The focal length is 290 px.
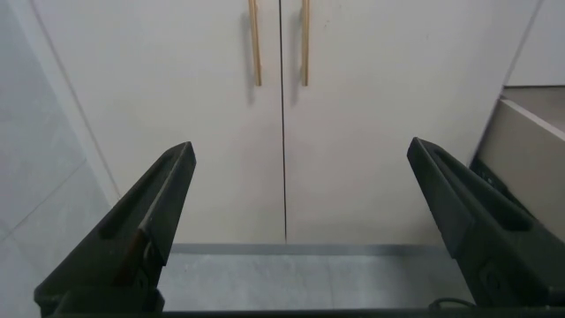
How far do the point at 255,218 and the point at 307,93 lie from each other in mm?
373

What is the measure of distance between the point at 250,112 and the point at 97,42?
0.296 m

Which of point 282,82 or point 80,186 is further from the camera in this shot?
point 80,186

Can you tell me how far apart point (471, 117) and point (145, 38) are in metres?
0.639

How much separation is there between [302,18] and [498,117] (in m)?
0.441

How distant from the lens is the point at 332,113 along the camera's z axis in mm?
571

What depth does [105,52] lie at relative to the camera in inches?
19.95

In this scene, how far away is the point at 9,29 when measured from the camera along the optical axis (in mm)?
467

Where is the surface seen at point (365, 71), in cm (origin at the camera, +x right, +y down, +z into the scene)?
(15.1, -16.8, 51.9)

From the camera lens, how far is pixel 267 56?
19.92 inches

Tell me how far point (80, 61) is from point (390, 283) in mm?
930

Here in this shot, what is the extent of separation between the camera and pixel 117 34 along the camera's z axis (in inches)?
19.21

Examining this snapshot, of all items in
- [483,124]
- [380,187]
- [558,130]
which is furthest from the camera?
[380,187]

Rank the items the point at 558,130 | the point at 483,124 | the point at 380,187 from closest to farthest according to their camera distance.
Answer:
the point at 558,130
the point at 483,124
the point at 380,187

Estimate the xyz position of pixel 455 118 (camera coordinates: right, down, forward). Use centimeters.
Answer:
(35.1, -9.1, 57.1)

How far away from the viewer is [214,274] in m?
0.880

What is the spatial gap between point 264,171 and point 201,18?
33.7cm

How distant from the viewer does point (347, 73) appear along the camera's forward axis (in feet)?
1.712

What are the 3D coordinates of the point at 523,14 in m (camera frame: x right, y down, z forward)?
(0.392, -0.244, 0.457)

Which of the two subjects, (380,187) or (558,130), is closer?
(558,130)

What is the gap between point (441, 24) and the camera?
468 millimetres

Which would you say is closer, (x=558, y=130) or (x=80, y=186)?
(x=558, y=130)

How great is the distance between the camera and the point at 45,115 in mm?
538
